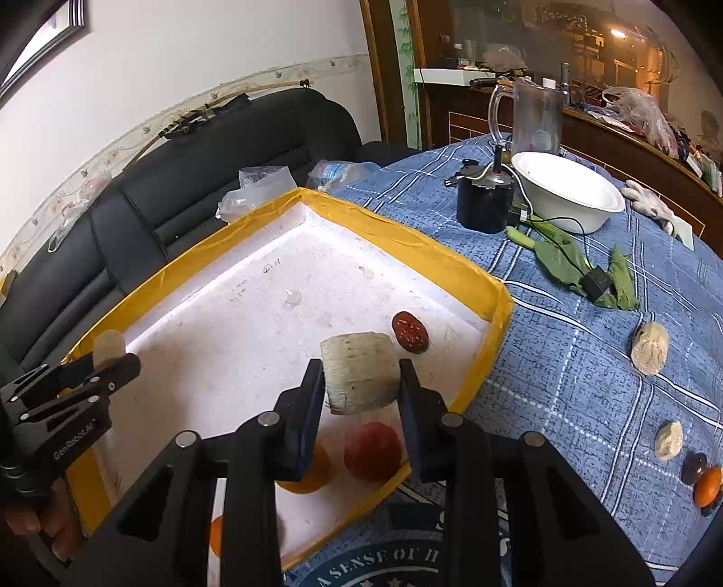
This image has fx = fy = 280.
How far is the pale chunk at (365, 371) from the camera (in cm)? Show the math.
Actual size ≈ 2.8 cm
Opposite edges: (324, 377), (398, 368)
Size in the image = sqrt((398 - 324)^2 + (377 - 368)^2) = 75 px
Distance from the camera = focal length * actual size / size in the image = 280 * 2.8 / 75 = 10.5 cm
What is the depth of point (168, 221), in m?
0.70
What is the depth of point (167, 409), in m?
0.16
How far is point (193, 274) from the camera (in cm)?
22.3
